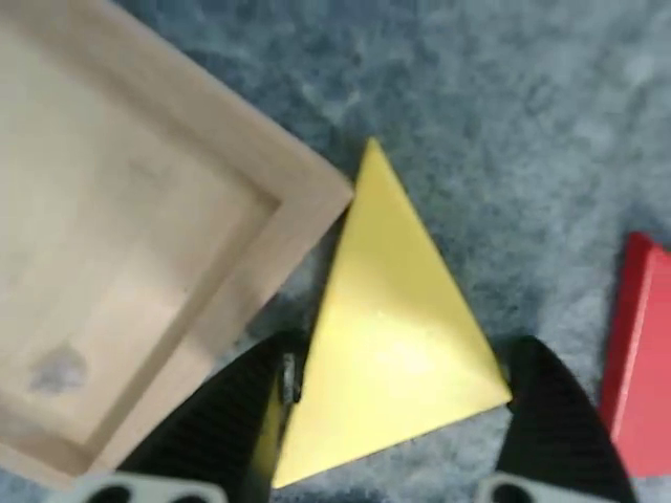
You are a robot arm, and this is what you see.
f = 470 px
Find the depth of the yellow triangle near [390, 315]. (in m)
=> 0.101 meters
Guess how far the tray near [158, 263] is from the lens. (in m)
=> 0.107 meters
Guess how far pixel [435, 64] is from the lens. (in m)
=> 0.087 meters
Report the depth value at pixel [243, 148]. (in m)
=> 0.087 meters
